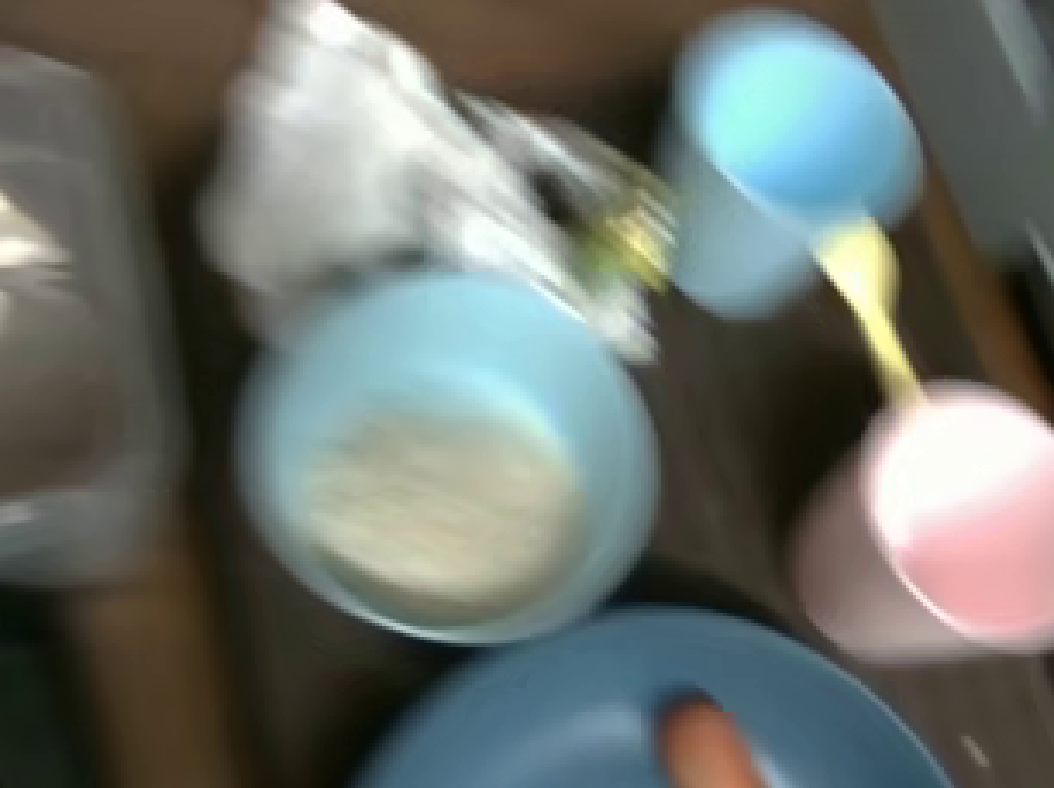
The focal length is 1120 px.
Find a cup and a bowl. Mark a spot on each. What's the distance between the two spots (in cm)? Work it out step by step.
Cup: at (787, 146), depth ~ 40.8 cm
Bowl: at (442, 345), depth ~ 37.7 cm
Difference across the image ~ 14.4 cm
Depth difference = 40.8 - 37.7 = 3.1 cm
Distance = sqrt(difference across the image**2 + depth difference**2) = sqrt(14.4**2 + 3.1**2) = 14.7 cm
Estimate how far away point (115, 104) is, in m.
0.41
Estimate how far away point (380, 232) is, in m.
0.39
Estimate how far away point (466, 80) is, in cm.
45.2
